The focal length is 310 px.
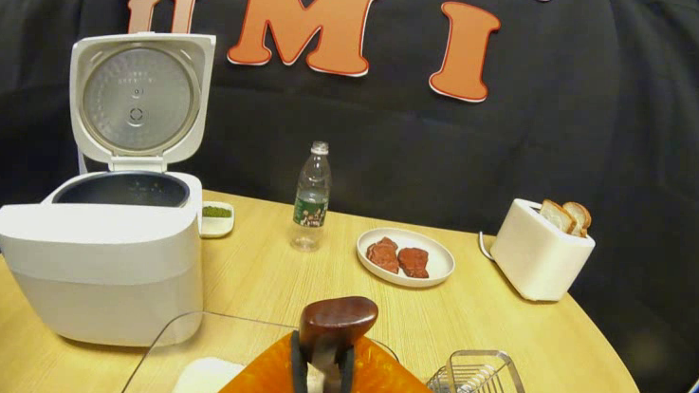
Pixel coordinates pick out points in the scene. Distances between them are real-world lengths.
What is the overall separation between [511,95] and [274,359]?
837 millimetres

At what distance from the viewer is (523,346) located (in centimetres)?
37.3

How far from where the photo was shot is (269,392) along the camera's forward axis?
0.083 metres

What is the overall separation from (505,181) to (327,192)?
0.526 m

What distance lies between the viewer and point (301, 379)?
9.4 centimetres

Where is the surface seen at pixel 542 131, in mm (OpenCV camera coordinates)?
(551, -206, 716)

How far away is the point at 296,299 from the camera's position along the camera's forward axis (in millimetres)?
443

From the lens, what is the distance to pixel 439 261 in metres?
0.604

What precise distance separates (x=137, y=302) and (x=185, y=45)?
1.264 ft

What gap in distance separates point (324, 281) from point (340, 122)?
444 mm

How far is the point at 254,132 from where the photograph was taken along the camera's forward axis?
0.757m

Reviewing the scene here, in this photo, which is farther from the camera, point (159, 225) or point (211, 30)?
point (211, 30)

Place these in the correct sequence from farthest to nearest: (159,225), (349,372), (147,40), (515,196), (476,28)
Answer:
(515,196)
(476,28)
(147,40)
(159,225)
(349,372)

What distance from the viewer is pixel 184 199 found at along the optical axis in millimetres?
352

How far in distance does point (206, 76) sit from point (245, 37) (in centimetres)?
38.2

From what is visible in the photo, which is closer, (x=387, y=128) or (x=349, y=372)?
(x=349, y=372)

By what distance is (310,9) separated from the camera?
62.3 cm

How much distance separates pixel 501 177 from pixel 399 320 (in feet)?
1.847

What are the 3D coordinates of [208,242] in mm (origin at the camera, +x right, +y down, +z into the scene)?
(-281, 105, 556)

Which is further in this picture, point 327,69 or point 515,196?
point 515,196

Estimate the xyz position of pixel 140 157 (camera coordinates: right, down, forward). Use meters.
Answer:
(-0.335, -0.075, 0.405)

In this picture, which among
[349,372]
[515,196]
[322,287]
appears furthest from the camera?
[515,196]

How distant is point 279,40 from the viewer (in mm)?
658
